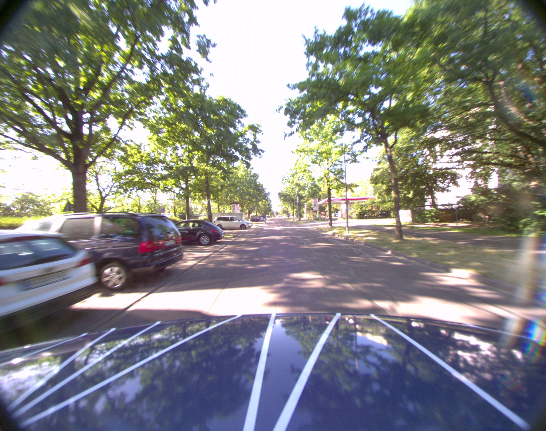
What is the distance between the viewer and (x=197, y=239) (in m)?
11.0

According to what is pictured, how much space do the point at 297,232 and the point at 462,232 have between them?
11628 mm

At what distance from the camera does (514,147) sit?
13955 mm

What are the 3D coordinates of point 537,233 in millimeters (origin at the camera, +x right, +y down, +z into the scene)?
(13461, 788, 9779)

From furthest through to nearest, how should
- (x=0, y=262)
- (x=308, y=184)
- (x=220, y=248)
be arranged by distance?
(x=308, y=184), (x=220, y=248), (x=0, y=262)

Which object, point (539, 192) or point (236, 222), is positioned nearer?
point (539, 192)

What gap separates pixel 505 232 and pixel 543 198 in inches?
106

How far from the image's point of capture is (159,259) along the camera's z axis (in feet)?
15.3

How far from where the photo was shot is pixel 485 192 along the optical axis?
1415cm

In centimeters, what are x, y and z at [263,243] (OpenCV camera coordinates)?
(-66, 157, 1147)

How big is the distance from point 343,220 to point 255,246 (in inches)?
1132

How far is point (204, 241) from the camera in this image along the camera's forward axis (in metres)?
10.8

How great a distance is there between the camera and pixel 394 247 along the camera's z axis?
28.3 feet

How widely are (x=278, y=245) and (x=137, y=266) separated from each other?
739cm

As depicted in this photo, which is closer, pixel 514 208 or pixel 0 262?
pixel 0 262

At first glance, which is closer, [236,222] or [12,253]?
[12,253]

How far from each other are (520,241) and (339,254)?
312 inches

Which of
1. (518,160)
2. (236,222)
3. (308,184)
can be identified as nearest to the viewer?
(518,160)

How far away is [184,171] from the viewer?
11.6m

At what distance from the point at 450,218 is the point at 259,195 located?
36656mm

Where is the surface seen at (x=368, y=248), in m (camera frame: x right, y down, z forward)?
(4.62, 1.53, 9.40)

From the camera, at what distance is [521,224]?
10169 mm

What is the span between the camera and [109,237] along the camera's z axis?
4.20 meters
